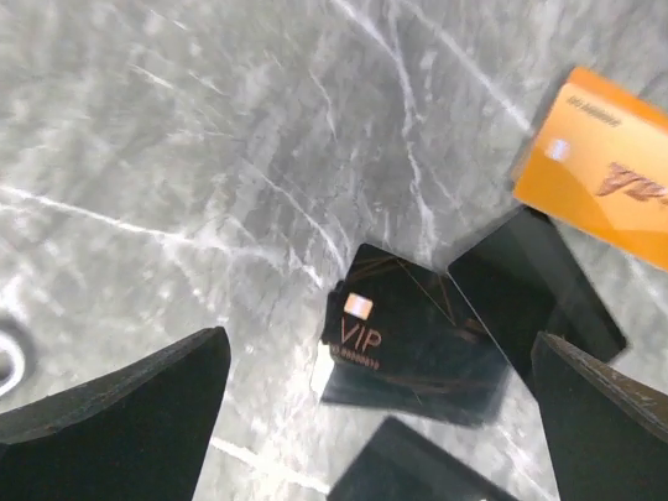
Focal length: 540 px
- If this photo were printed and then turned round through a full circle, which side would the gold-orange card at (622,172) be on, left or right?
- Right
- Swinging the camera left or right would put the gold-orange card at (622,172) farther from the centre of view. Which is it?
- Left
